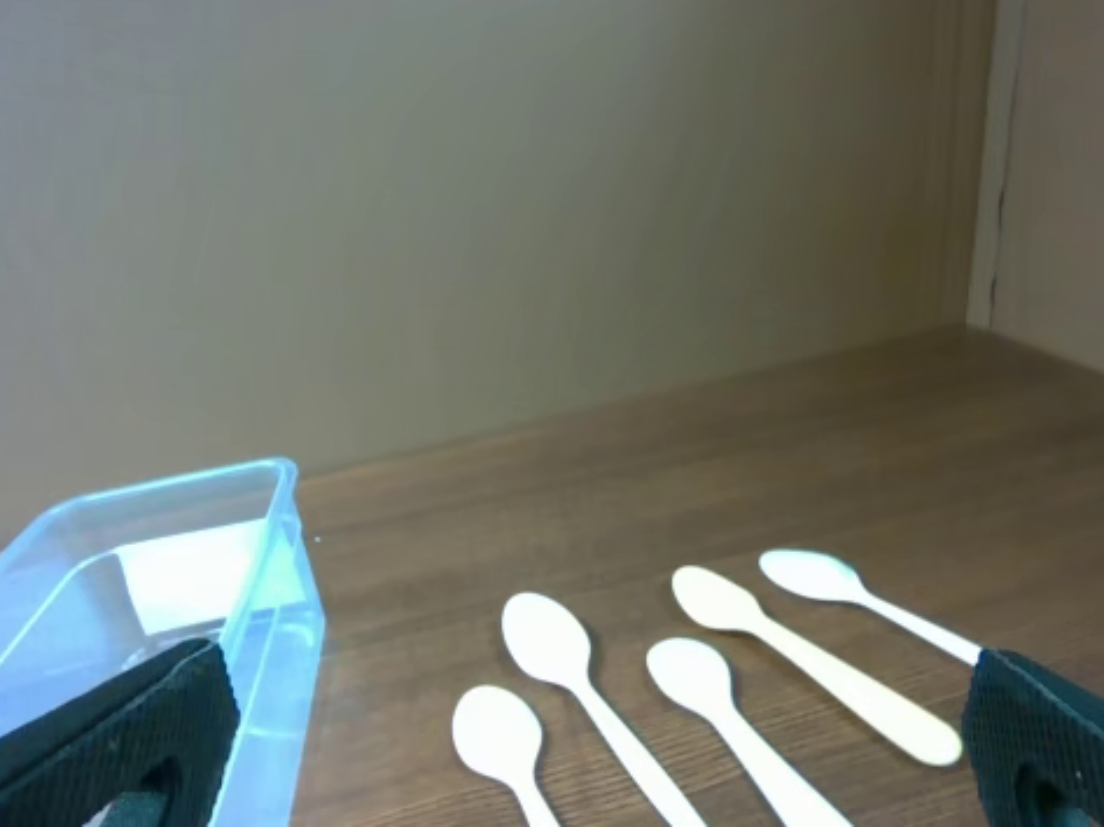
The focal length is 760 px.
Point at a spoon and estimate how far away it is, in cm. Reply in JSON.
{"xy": [722, 606], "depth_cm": 39.6}
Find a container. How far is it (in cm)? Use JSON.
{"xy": [162, 561], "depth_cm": 40.7}
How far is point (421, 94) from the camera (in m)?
0.530
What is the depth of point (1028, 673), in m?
0.083
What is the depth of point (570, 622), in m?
0.400
